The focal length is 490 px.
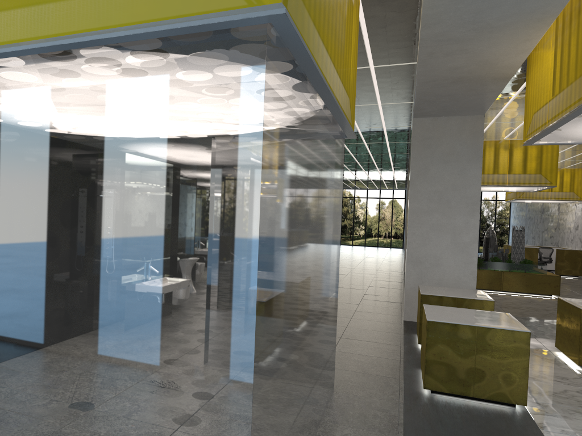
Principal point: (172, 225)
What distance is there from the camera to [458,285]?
12351 mm

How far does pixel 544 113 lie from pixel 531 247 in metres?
23.9

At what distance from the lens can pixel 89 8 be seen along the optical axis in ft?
12.0

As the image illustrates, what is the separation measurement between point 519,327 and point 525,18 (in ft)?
14.0

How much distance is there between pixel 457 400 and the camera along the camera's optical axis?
7163 millimetres

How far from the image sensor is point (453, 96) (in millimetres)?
10488

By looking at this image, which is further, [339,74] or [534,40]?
[534,40]

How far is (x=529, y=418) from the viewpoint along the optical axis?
259 inches

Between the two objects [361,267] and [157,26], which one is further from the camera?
[361,267]

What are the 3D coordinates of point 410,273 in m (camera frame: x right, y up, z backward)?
(6.26, -1.29, -12.83)

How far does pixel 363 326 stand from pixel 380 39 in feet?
22.0

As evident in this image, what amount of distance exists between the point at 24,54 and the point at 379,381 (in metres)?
7.16

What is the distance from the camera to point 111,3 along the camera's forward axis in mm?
3569

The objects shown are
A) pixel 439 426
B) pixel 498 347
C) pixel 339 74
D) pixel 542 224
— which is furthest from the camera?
pixel 542 224

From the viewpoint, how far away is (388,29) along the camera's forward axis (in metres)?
8.30

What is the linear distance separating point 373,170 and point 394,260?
655 centimetres

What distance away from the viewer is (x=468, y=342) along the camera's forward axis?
7.06m

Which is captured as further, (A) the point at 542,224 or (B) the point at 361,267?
(A) the point at 542,224

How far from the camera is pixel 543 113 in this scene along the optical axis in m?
7.81

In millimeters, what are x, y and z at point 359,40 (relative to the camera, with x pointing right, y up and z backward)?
(3421, 3384, -8873)

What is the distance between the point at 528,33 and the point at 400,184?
3754 cm

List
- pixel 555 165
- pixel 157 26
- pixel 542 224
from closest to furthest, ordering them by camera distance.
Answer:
pixel 157 26, pixel 555 165, pixel 542 224

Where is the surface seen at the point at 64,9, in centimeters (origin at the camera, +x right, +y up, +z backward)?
(-83, 167, -375)
